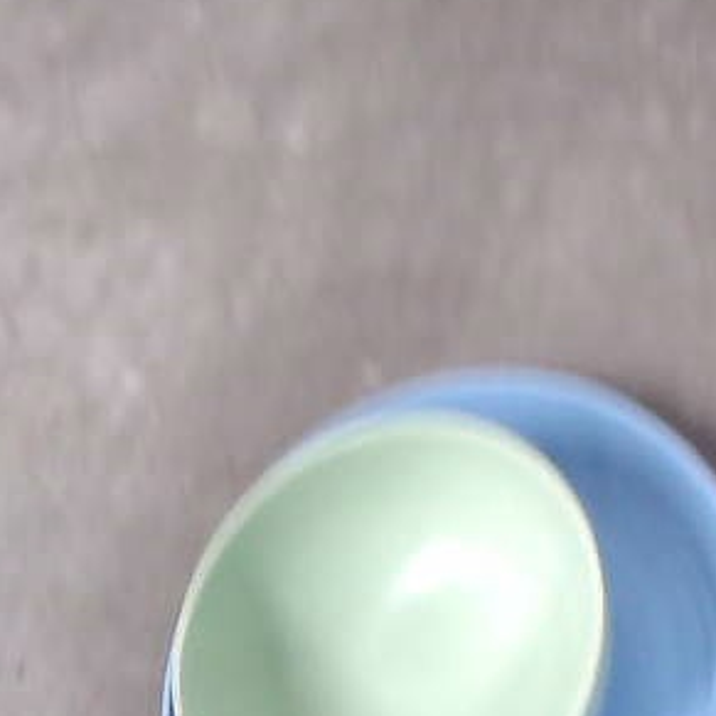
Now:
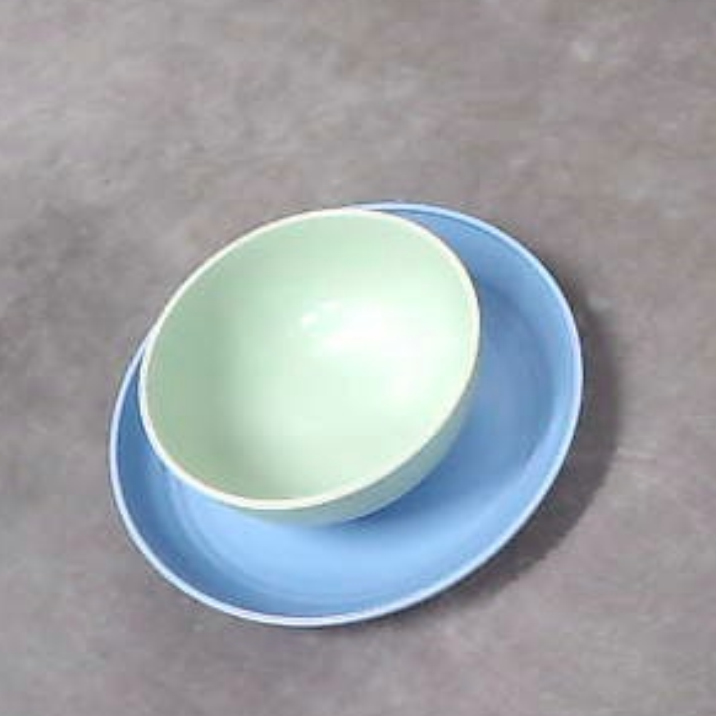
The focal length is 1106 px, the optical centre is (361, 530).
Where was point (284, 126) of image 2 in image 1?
[44, 315]
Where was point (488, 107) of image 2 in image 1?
[222, 225]
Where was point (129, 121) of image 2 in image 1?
out of view
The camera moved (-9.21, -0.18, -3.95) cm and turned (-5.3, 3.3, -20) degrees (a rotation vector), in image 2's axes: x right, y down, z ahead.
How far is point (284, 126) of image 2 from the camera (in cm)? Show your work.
In image 1: (44, 315)
Lens distortion: small
Without the rotation = (44, 315) rotated by (5.3, -3.3, 20) degrees = (81, 92)
Disparity in x = 81 - 284 = -203 px
Pixels from centre = 81 - 361 = -280 px
Depth = (focal length * move right - pixels from centre * move ahead) / disparity = (1106 * (-9.21) - (-280) * (-3.95)) / (-203) = (-10186.26 - 1106) / (-203) = -11292.26 / (-203) = 55.6 cm
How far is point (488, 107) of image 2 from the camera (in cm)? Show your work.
In image 1: (222, 225)
Lens distortion: small
Without the rotation = (222, 225) rotated by (5.3, -3.3, 20) degrees = (288, 69)
Disparity in x = 288 - 488 = -200 px
Pixels from centre = 288 - 361 = -73 px
Depth = (focal length * move right - pixels from centre * move ahead) / disparity = (1106 * (-9.21) - (-73) * (-3.95)) / (-200) = (-10186.26 - 288.35) / (-200) = -10474.61 / (-200) = 52.4 cm
